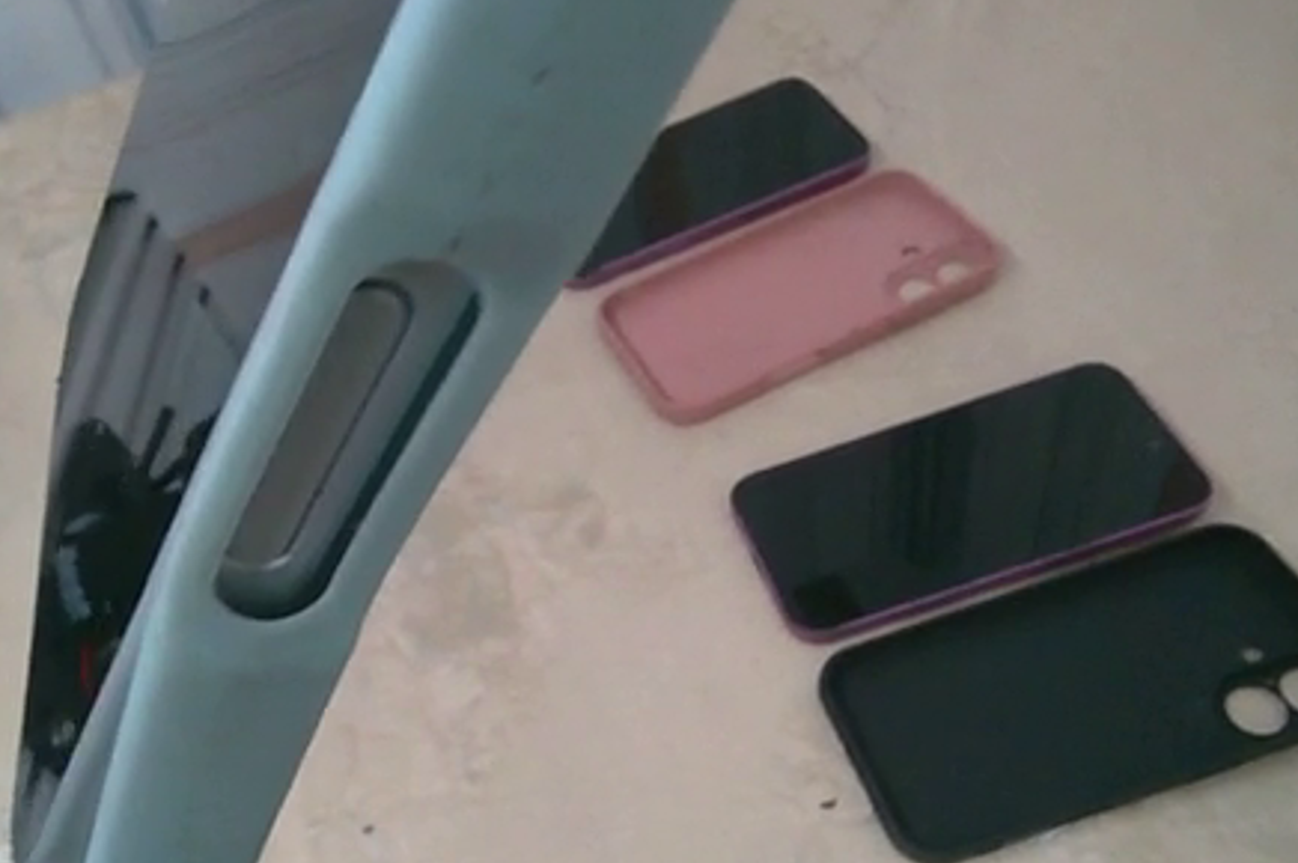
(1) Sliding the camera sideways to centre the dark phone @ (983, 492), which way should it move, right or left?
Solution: right
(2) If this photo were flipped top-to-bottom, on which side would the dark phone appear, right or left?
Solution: right
